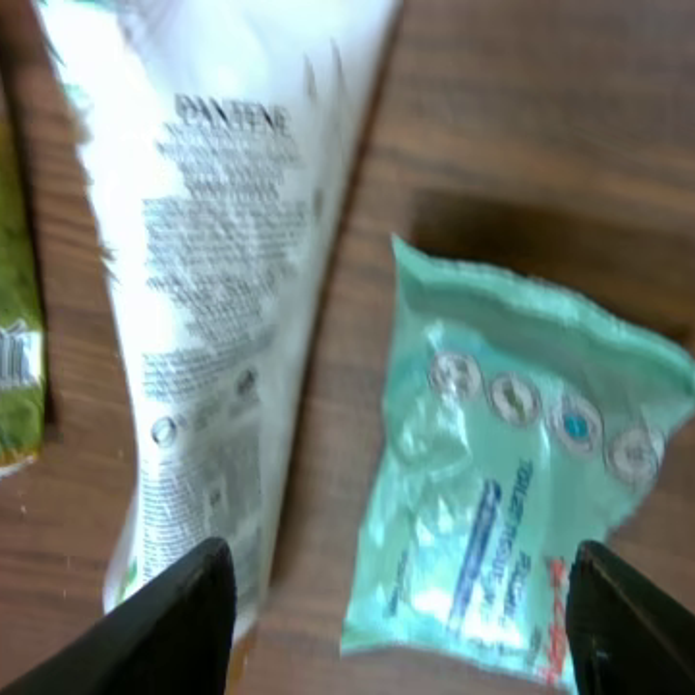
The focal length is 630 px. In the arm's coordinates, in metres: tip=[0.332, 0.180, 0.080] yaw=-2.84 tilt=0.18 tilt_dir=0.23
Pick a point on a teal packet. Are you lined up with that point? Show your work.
Teal packet: pixel (539, 398)
Spot straight below the gripper: (439, 405)
Error right in the image ~ 0.022 m
Error up in the image ~ 0.004 m
Image right, in the arm's axes = (cos(yaw), sin(yaw)) = (cos(-2.84), sin(-2.84)) = (-0.955, -0.297)
Image up, in the arm's axes = (-sin(yaw), cos(yaw)) = (0.297, -0.955)
Move = error right * image right + error up * image up = 0.022 * (-0.955, -0.297) + 0.004 * (0.297, -0.955) = (-0.020, -0.010) m
Target = tip + move = (0.332, 0.180) + (-0.020, -0.010) = (0.312, 0.170) m
Length of the move = sqrt((-0.020)**2 + (-0.010)**2) = 0.022 m
Lined up (within 0.02 m)? 0.022 >= 0.02, so no
